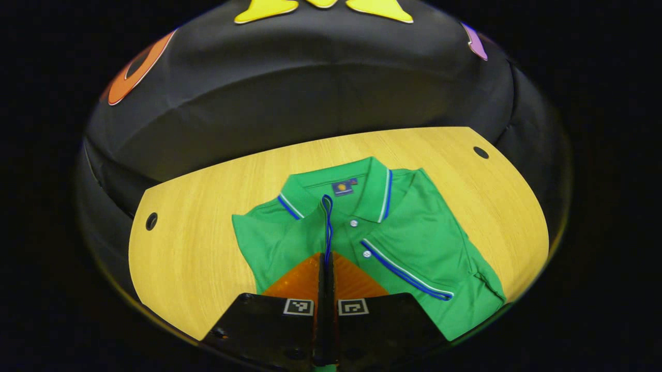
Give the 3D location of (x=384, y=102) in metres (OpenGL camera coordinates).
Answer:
(0.115, 0.207, -0.290)

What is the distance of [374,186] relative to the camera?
0.232 meters

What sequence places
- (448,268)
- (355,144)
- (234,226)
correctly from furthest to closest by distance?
1. (355,144)
2. (234,226)
3. (448,268)

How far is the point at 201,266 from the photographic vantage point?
0.522 ft

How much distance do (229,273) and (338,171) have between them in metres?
0.234

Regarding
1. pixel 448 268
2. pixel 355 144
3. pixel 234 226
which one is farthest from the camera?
pixel 355 144

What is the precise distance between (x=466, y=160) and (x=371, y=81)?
27.5cm

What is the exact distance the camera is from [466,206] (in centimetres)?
19.4

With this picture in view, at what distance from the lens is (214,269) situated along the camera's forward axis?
160 millimetres

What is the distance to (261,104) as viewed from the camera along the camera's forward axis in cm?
23.7

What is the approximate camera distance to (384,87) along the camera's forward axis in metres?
0.260

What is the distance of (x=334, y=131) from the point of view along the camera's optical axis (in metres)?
0.329

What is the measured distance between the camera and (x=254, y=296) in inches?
2.47

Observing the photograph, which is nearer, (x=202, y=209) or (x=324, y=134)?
(x=202, y=209)

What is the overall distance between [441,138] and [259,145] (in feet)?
1.385

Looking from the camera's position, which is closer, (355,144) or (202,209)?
(202,209)

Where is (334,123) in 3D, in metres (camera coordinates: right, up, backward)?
(0.009, 0.150, -0.313)

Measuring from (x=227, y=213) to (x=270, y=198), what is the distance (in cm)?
7.9

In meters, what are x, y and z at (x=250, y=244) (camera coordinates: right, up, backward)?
(-0.103, -0.082, -0.185)

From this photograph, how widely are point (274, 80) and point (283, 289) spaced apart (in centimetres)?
30.8

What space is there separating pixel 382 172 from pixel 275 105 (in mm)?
226

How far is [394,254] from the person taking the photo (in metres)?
0.163
